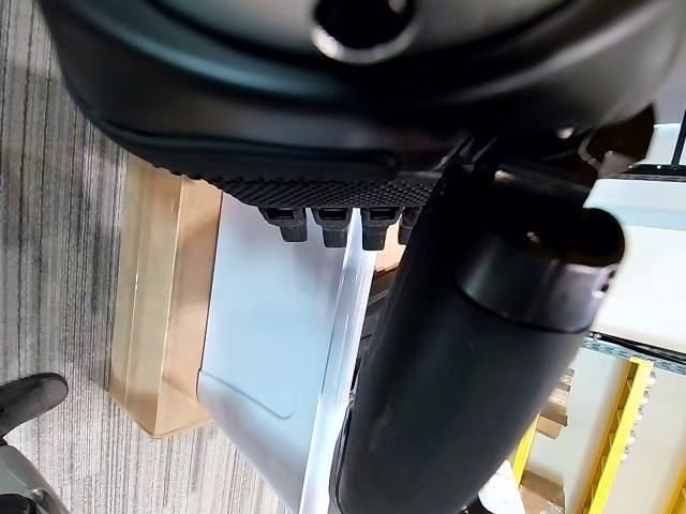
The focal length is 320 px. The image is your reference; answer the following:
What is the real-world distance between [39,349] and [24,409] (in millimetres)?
84

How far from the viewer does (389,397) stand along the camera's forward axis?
0.231ft

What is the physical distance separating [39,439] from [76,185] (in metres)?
0.40

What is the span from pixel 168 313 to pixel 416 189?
477 millimetres

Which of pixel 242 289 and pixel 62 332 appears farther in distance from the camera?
pixel 62 332

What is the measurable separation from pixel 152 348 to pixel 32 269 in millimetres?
195

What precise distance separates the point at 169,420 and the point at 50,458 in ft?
0.76

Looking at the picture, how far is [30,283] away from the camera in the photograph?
454mm

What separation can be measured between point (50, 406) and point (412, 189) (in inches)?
26.59

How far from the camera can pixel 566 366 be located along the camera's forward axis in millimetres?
61

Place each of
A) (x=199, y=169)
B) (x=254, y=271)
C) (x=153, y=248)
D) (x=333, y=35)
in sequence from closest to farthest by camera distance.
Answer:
(x=333, y=35) < (x=199, y=169) < (x=254, y=271) < (x=153, y=248)

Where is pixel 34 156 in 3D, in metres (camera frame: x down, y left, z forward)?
(-0.150, 0.431, 0.428)

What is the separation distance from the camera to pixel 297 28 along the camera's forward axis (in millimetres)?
39

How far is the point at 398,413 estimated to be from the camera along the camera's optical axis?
0.07 meters

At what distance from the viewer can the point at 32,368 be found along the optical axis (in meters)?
0.48

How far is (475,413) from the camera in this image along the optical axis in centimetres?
6.4

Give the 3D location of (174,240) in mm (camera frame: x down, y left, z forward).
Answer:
(-40, 251, 444)

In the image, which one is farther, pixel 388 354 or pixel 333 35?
pixel 388 354

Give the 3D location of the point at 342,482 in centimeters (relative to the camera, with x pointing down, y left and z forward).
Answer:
(6.7, 0.5, 10.3)

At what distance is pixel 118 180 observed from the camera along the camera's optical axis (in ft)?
1.67

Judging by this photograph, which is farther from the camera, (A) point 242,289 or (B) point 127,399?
(B) point 127,399

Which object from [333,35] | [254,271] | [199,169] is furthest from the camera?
[254,271]

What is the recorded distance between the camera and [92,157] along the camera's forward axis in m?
0.48
